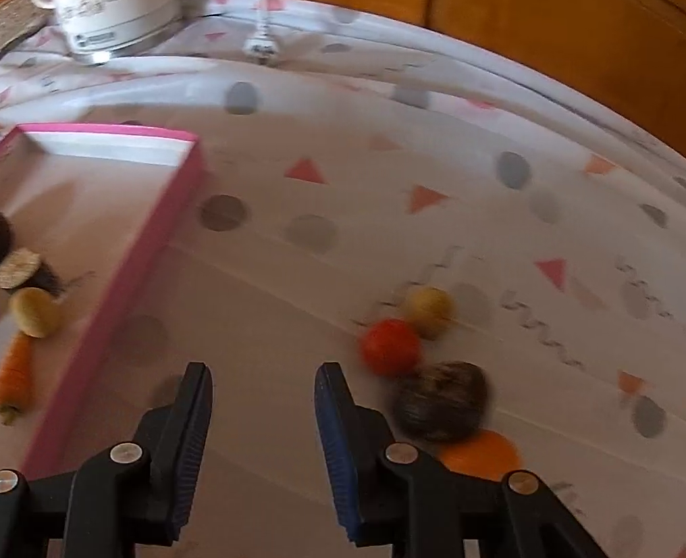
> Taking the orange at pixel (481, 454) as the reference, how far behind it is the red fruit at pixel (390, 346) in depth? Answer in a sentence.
Depth difference is 3.7 centimeters.
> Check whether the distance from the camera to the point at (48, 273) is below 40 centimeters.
Yes.
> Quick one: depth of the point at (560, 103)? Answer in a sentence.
That's 33.7 centimeters.
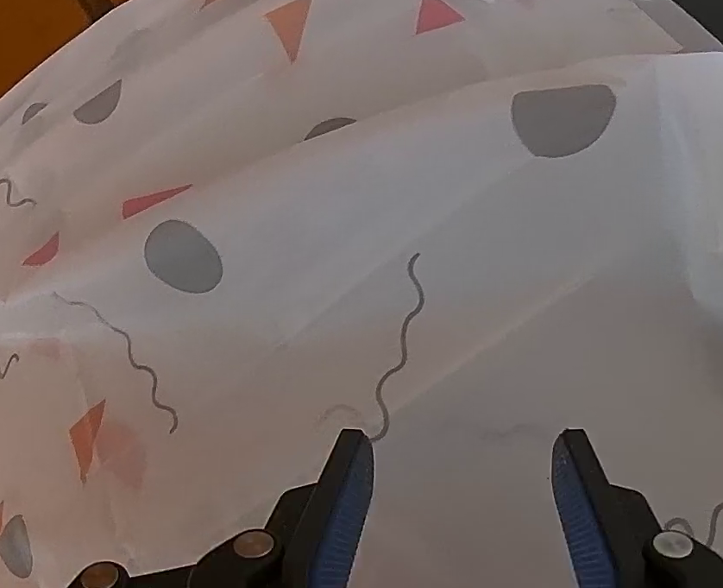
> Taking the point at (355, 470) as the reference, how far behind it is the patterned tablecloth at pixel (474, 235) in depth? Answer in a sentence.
Depth difference is 5.7 centimeters.
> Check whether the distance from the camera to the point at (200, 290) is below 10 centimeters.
No.
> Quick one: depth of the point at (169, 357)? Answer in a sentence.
That's 19.7 centimeters.
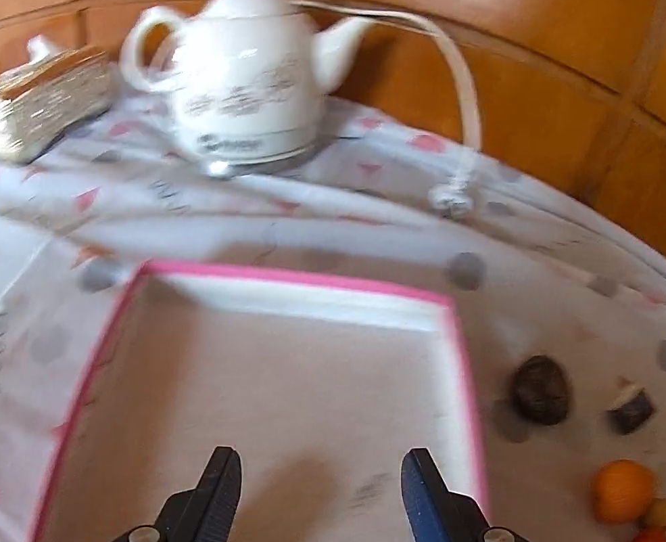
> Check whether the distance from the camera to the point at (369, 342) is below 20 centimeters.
No.
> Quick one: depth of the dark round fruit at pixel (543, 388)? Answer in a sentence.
That's 21.3 centimeters.
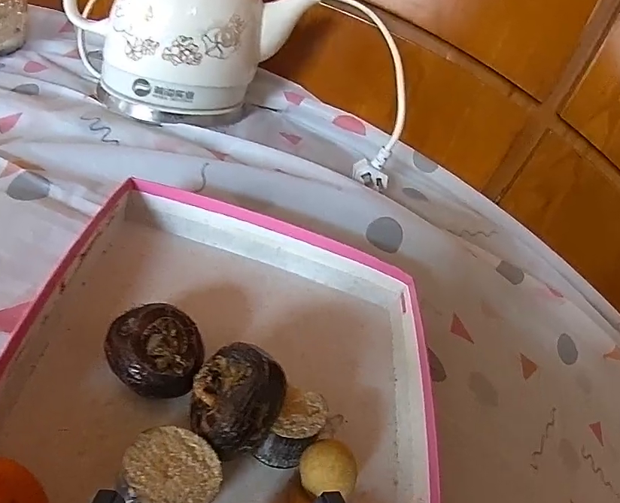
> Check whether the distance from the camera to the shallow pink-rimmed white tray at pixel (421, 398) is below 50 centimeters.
Yes.
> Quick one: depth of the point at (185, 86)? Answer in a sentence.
That's 38.2 centimeters.
